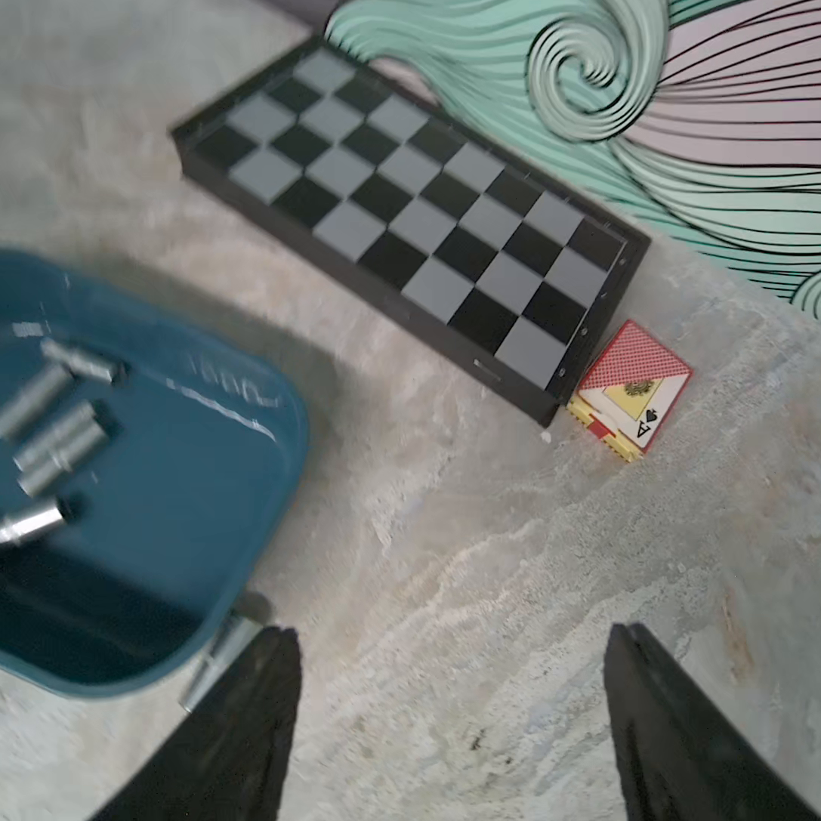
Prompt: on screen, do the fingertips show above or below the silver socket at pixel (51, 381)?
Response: below

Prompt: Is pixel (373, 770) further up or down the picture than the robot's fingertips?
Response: down

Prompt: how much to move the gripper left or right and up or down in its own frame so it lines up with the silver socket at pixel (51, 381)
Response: left by 24.6cm, down by 6.4cm

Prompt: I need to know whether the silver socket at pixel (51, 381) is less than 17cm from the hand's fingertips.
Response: nope

